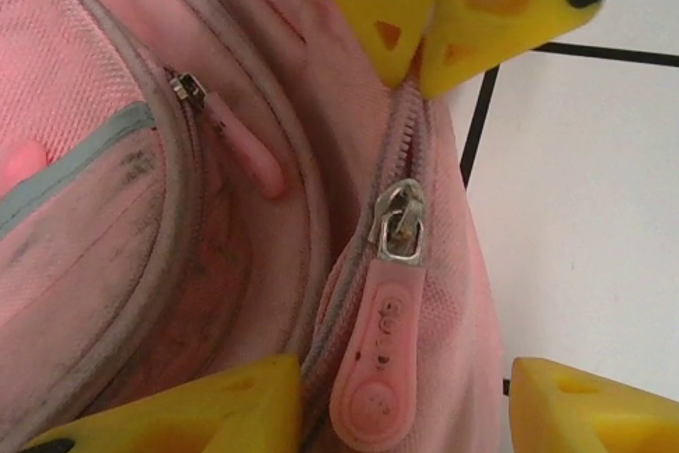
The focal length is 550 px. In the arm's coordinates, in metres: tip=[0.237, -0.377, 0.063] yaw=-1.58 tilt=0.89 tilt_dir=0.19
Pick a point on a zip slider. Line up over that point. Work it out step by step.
Zip slider: pixel (376, 383)
Spot straight below the gripper: (405, 384)
Error right in the picture ≈ -0.003 m
Error up in the picture ≈ -0.001 m
Picture right, in the arm's axes = (cos(yaw), sin(yaw)) = (cos(-1.58), sin(-1.58)) = (-0.009, -1.000)
Picture up, in the arm's axes = (-sin(yaw), cos(yaw)) = (1.000, -0.009)
Move = error right × picture right + error up × picture up = -0.003 × (-0.009, -1.000) + (-0.001) × (1.000, -0.009) = (-0.001, 0.003) m
Target = tip + move = (0.237, -0.377) + (-0.001, 0.003) = (0.236, -0.374) m
Distance to move = √((-0.001)² + 0.003²) = 0.003 m
Lined up before moving (within 0.02 m)? 0.003 < 0.02, so yes
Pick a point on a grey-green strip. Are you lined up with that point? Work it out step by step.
Grey-green strip: pixel (134, 118)
Spot straight below the gripper: (405, 384)
Error right in the picture ≈ -0.064 m
Error up in the picture ≈ 0.057 m
Picture right, in the arm's axes = (cos(yaw), sin(yaw)) = (cos(-1.58), sin(-1.58)) = (-0.009, -1.000)
Picture up, in the arm's axes = (-sin(yaw), cos(yaw)) = (1.000, -0.009)
Move = error right × picture right + error up × picture up = -0.064 × (-0.009, -1.000) + 0.057 × (1.000, -0.009) = (0.058, 0.063) m
Target = tip + move = (0.237, -0.377) + (0.058, 0.063) = (0.295, -0.314) m
Distance to move = √(0.058² + 0.063²) = 0.086 m
Lined up (within 0.02 m)? 0.086 ≥ 0.02, so no
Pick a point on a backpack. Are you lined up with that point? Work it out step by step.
Backpack: pixel (196, 188)
Spot straight below the gripper: (405, 384)
Error right in the picture ≈ -0.049 m
Error up in the picture ≈ 0.042 m
Picture right, in the arm's axes = (cos(yaw), sin(yaw)) = (cos(-1.58), sin(-1.58)) = (-0.009, -1.000)
Picture up, in the arm's axes = (-sin(yaw), cos(yaw)) = (1.000, -0.009)
Move = error right × picture right + error up × picture up = -0.049 × (-0.009, -1.000) + 0.042 × (1.000, -0.009) = (0.042, 0.049) m
Target = tip + move = (0.237, -0.377) + (0.042, 0.049) = (0.279, -0.328) m
Distance to move = √(0.042² + 0.049²) = 0.065 m
Lined up (within 0.02 m)? 0.065 ≥ 0.02, so no
